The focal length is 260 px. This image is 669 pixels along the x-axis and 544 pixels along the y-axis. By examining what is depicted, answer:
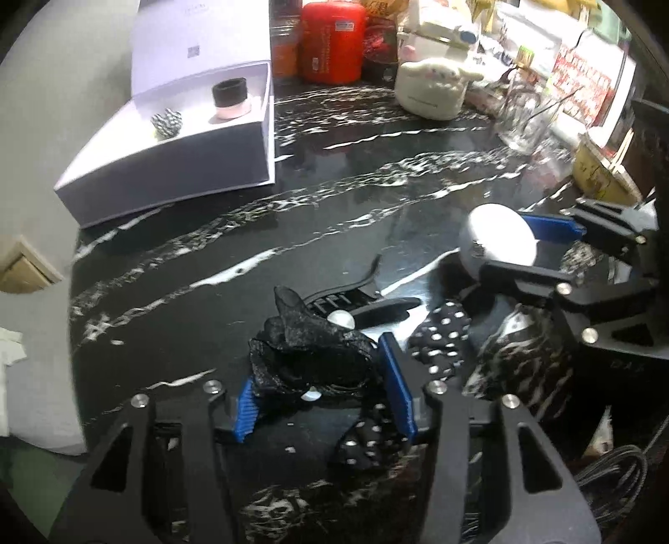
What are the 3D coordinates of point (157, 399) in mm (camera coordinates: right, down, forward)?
(-97, 75, 110)

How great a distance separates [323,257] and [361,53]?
384mm

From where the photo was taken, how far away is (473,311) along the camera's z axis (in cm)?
14.4

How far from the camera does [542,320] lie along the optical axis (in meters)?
0.138

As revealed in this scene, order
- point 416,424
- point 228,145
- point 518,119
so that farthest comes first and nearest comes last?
point 518,119 → point 228,145 → point 416,424

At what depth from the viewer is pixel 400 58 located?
0.236 m

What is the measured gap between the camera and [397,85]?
273mm

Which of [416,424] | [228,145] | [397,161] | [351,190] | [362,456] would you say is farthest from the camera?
[397,161]

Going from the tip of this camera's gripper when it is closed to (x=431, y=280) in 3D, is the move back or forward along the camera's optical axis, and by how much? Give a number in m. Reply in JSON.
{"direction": "forward", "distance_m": 0.025}

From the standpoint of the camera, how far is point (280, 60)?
1.024ft

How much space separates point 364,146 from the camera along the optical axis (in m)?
0.236

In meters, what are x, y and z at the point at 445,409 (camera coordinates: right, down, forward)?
(0.036, 0.043, 0.063)

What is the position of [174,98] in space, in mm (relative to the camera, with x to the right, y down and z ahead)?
(-225, -252, 271)

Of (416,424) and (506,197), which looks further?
(506,197)

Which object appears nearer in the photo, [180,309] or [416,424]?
[416,424]

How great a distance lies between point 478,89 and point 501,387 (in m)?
0.460

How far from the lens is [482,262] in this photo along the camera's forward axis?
118mm

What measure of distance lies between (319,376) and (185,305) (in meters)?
0.096

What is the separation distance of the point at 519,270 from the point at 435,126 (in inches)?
10.37

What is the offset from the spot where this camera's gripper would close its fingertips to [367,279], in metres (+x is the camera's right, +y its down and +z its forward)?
(0.026, -0.028, 0.024)

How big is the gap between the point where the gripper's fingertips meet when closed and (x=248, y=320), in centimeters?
4.5

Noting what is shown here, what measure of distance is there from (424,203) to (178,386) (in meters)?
0.216

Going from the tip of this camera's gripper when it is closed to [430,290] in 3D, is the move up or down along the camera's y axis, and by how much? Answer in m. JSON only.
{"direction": "up", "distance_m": 0.021}

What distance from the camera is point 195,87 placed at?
0.881 ft

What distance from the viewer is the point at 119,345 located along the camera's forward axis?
0.407 ft

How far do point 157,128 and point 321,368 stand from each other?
34.2 centimetres

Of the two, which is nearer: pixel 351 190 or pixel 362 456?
pixel 362 456
